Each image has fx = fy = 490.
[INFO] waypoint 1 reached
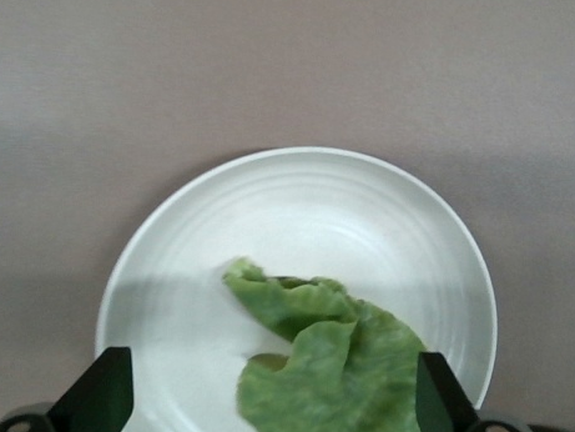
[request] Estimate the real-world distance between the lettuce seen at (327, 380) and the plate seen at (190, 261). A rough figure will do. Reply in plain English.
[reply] In the real scene, the lettuce seen at (327, 380) and the plate seen at (190, 261) are separated by 9 centimetres, point to point.
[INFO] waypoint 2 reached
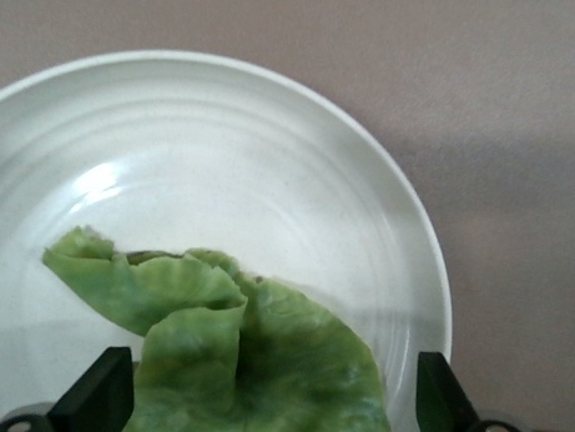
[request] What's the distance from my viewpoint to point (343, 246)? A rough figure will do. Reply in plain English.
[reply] Looking through the camera, point (343, 246) is about 18 centimetres away.
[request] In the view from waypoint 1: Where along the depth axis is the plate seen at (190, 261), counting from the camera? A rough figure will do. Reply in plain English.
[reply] Looking through the camera, the plate seen at (190, 261) is about 25 centimetres away.
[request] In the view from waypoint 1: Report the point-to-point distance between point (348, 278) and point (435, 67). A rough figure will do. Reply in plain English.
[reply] distance from point (348, 278) to point (435, 67) is roughly 12 centimetres
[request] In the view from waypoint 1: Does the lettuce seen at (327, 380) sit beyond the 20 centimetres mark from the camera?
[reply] yes
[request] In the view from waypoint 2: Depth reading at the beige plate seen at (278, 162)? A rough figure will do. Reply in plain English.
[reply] Seen from the camera, the beige plate seen at (278, 162) lies at a depth of 18 centimetres.
